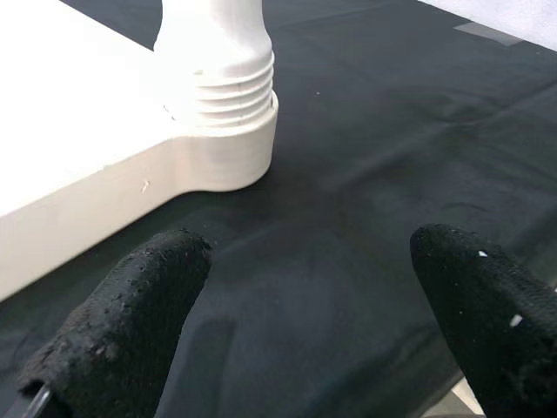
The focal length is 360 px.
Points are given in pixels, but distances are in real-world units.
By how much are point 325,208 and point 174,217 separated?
90mm

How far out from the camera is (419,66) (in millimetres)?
376

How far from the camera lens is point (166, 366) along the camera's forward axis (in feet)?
0.260

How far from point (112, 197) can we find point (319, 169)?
132 mm

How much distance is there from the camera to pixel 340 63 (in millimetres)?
367

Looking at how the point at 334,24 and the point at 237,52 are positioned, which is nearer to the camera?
the point at 237,52

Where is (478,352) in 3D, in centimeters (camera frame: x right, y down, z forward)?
(4.1, 2.9, 7.3)

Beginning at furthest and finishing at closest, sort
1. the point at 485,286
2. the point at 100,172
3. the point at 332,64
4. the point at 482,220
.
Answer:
the point at 332,64 > the point at 482,220 > the point at 100,172 > the point at 485,286

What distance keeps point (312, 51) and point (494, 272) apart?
0.361 m

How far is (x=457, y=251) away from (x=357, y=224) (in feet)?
0.432

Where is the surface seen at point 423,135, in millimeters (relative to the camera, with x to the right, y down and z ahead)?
(116, -60, 284)

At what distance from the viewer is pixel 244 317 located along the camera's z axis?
0.552 feet

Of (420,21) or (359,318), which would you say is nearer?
(359,318)

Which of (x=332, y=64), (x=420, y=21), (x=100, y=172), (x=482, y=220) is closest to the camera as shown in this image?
(x=100, y=172)

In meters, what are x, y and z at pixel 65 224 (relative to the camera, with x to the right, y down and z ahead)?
(-0.098, 0.007, 0.163)

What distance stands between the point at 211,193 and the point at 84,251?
76mm

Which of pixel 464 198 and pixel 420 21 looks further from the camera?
pixel 420 21

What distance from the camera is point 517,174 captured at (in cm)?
26.0

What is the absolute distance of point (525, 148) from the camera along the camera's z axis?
28.4 cm

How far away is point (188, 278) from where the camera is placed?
90 mm

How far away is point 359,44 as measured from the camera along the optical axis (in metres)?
0.408

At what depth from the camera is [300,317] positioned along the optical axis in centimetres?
17.0

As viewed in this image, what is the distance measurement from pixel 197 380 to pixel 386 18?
0.501 meters
